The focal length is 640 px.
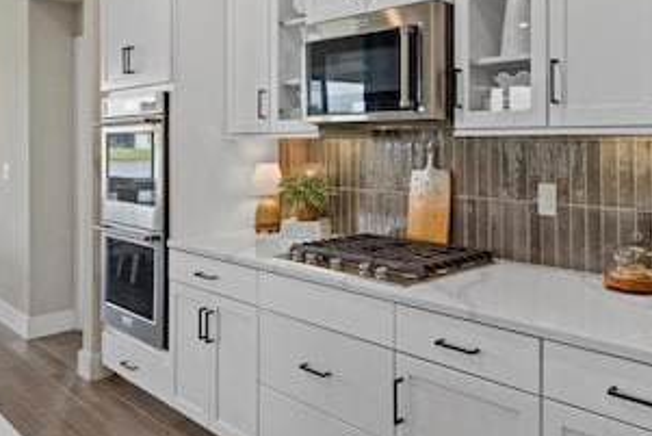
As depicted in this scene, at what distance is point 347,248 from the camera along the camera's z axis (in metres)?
2.47

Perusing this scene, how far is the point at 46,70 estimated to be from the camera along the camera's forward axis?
15.0ft

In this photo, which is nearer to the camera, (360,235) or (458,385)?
(458,385)

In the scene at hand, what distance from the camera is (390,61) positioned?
2.20m

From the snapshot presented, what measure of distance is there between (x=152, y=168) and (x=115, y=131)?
46cm

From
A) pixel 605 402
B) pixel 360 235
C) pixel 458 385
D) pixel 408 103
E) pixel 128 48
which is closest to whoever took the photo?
pixel 605 402

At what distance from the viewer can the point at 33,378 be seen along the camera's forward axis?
401 centimetres

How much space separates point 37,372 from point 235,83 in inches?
83.9

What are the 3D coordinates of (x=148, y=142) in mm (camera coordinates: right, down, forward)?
(-822, -376, 3218)

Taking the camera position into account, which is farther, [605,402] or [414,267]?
[414,267]

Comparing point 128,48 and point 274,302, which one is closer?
point 274,302

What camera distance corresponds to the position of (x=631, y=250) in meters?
1.85

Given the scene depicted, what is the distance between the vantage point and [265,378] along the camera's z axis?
8.45 ft

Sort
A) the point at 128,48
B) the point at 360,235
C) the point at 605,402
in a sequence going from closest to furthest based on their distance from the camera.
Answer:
the point at 605,402 < the point at 360,235 < the point at 128,48

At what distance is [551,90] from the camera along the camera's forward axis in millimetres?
1813

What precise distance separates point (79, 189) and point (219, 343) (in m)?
2.34

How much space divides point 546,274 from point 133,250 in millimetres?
2125

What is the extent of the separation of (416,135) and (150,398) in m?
2.00

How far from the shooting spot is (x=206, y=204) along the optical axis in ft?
10.7

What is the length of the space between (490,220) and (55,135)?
332cm

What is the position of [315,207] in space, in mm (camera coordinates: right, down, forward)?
(-34, -61, 3123)

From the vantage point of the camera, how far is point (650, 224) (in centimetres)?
192

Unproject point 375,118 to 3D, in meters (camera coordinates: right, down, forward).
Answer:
(0.19, -0.36, 2.30)
